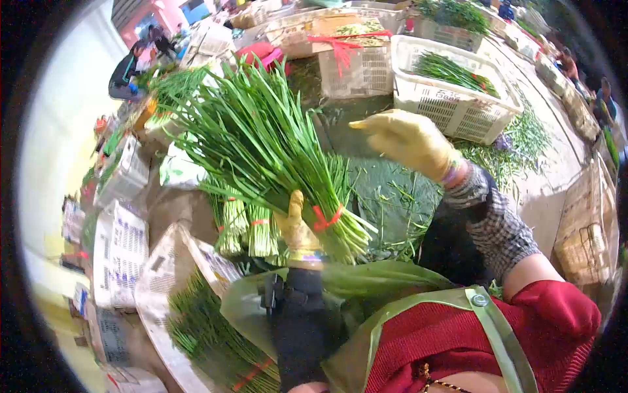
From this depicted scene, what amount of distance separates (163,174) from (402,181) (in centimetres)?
120.6

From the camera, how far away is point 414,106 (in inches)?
29.68

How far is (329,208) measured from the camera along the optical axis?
380 mm

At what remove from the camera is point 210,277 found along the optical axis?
44.2cm

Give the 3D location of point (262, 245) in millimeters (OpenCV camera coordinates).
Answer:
(-224, 171, 666)

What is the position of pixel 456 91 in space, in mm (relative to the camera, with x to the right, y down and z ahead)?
(529, -429, 610)

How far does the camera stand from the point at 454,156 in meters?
0.234

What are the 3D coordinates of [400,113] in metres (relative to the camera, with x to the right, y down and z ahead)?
(0.099, -0.112, 0.242)

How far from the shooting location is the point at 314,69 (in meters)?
1.271

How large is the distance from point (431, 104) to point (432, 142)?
673 mm

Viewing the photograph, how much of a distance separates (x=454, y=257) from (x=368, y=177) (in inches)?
19.61

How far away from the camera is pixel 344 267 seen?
53.5cm

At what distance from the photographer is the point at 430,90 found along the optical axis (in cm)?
65.3

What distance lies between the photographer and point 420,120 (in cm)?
23.0

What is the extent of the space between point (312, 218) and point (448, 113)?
2.621 ft

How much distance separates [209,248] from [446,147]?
746mm

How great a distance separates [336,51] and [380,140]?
75.2 cm

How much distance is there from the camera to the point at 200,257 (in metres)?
0.474
